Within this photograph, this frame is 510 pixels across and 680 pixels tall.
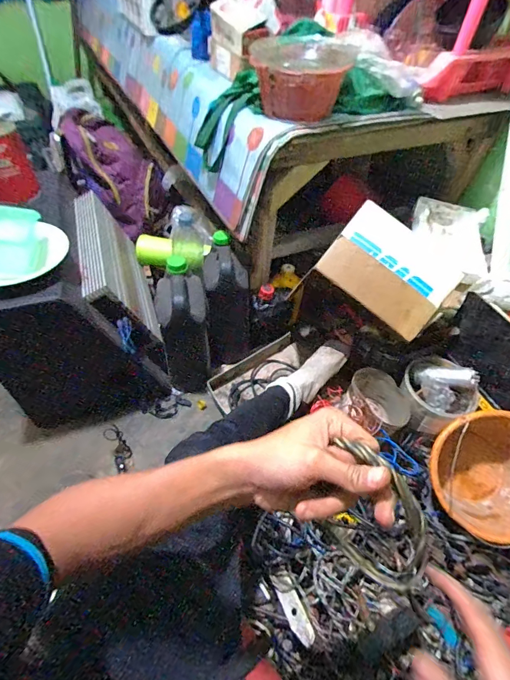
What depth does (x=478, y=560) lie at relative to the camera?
2.431 ft

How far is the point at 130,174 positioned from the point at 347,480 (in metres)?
1.122

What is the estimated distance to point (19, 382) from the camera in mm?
820

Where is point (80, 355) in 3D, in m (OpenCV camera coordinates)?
(-0.408, 0.035, 0.843)

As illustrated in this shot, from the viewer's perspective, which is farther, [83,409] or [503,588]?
[83,409]

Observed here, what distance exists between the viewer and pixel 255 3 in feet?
2.771

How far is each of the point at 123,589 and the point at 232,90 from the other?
944 mm

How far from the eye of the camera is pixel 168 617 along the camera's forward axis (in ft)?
1.443

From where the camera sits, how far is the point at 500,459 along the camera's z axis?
832 millimetres

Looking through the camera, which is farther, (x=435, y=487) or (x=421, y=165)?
(x=421, y=165)

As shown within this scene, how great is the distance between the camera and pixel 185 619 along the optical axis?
454 millimetres

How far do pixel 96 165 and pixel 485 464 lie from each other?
1.277 metres

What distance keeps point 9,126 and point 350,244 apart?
0.787 metres

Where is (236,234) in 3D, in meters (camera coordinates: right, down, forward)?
(-0.043, -0.246, 0.847)

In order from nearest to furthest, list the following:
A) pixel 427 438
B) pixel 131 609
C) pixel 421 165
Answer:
1. pixel 131 609
2. pixel 427 438
3. pixel 421 165

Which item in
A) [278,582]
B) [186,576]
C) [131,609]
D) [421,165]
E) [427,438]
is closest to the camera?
[131,609]

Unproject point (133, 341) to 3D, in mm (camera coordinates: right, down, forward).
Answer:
(-291, 4, 868)

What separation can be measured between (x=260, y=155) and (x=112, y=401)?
26.83 inches

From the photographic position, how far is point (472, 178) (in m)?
1.065

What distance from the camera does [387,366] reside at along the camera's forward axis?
3.025ft

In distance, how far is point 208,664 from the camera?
453 mm

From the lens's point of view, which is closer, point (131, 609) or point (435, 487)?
point (131, 609)

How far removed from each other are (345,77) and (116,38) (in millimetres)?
1029
